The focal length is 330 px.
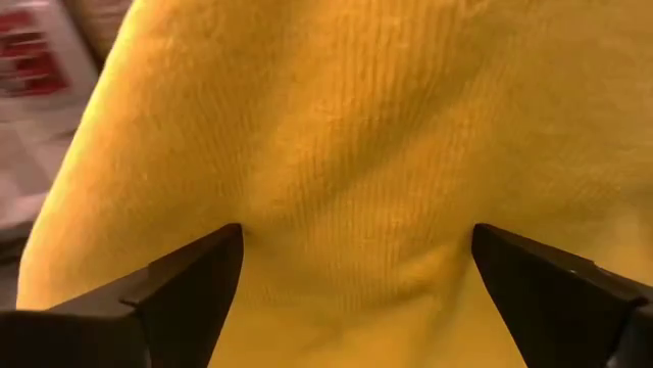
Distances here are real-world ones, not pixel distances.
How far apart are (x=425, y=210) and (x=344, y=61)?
0.050 m

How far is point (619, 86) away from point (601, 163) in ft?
0.075

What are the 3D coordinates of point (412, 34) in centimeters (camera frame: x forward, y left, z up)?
(8.0, -2.0, 3.7)

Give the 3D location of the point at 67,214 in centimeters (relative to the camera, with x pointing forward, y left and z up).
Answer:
(9.7, 7.8, -0.8)

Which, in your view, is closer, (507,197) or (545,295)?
(545,295)

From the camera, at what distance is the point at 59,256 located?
10.1cm

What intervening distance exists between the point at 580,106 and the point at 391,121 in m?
0.057

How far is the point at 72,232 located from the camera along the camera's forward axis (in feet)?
0.323

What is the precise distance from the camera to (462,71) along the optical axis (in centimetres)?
8.6

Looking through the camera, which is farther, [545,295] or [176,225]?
[176,225]

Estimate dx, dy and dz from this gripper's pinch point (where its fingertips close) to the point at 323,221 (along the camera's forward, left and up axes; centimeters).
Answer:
(-0.6, 1.2, 0.8)

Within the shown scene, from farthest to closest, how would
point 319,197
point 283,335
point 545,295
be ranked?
point 283,335
point 319,197
point 545,295

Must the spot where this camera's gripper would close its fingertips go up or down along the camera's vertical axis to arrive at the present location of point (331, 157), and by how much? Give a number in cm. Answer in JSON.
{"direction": "up", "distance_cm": 2.7}

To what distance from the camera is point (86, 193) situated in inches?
3.74

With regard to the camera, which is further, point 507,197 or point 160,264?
point 507,197

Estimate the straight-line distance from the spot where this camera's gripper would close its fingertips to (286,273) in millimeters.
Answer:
28

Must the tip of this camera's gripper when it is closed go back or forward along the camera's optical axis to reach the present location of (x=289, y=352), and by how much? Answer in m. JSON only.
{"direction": "forward", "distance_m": 0.022}

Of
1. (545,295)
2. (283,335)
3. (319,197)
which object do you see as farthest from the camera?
(283,335)

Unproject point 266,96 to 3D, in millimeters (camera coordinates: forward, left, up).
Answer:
(92, 17, 25)

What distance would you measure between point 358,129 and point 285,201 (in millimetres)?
31

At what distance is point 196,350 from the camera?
0.258 ft

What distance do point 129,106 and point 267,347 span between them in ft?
0.321

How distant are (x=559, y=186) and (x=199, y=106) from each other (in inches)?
4.39

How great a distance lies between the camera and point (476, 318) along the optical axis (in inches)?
4.82

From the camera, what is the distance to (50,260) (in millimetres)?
101

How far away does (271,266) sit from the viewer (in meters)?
0.114

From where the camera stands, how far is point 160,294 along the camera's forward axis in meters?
0.064
